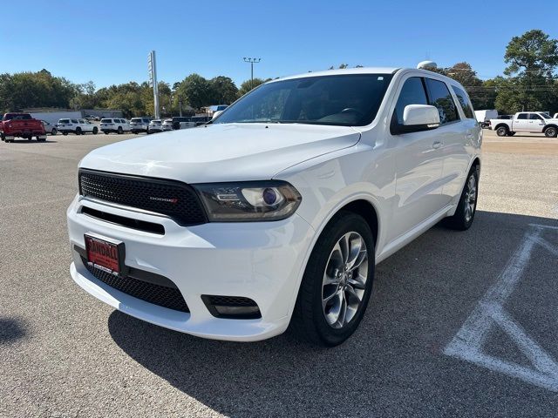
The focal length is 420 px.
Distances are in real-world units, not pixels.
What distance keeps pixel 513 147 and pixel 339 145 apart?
879 inches

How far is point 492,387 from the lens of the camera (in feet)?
7.58

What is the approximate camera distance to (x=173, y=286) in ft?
7.25

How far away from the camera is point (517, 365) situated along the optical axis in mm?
2518

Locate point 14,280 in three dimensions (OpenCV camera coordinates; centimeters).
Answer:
(-240, 65, 381)

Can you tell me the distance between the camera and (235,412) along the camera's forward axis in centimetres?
215

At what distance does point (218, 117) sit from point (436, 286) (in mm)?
2585

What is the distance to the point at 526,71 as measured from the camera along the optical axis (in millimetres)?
74188

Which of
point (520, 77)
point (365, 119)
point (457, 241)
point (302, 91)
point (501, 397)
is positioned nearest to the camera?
point (501, 397)

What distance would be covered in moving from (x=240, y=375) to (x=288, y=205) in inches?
42.0

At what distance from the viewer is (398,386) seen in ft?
7.64

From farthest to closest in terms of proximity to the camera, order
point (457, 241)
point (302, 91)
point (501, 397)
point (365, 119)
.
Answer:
point (457, 241)
point (302, 91)
point (365, 119)
point (501, 397)

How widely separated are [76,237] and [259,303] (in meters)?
1.39

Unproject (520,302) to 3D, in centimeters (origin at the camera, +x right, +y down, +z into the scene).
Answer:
(193, 75, 335)

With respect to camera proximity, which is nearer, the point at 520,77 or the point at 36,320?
the point at 36,320

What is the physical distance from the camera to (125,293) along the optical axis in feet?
8.41

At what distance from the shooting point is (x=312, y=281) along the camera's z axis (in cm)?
233

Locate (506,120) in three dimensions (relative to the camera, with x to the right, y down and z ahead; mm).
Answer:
(18732, -7271, 34469)

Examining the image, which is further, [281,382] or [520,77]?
[520,77]

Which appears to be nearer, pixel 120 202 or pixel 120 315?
pixel 120 202

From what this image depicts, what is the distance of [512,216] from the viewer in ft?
20.3

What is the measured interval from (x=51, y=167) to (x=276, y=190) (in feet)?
40.4

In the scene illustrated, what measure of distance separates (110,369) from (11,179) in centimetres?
944
